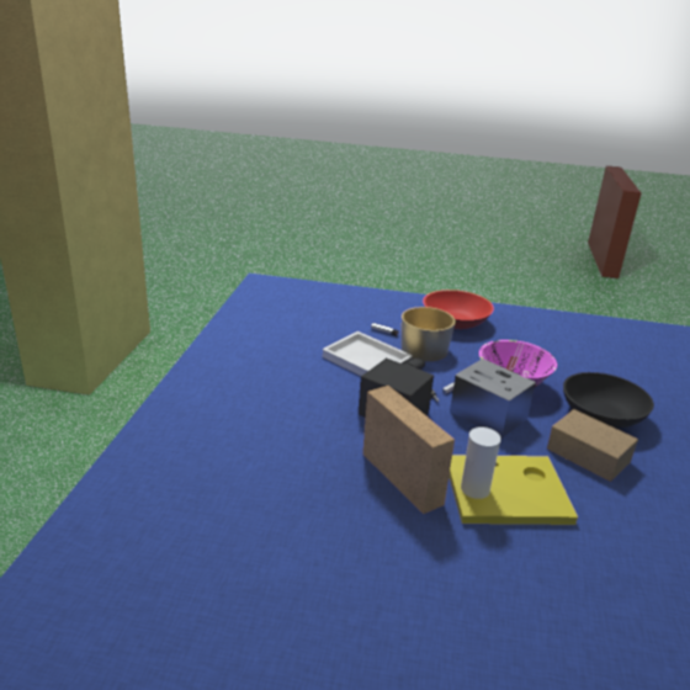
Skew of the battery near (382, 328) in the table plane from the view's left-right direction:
27°
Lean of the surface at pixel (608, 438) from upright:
90°
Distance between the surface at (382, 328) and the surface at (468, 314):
16.4 centimetres
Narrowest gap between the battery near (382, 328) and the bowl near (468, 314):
6.1 centimetres
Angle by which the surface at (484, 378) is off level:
2°
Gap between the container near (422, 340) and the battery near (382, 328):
1.7 centimetres
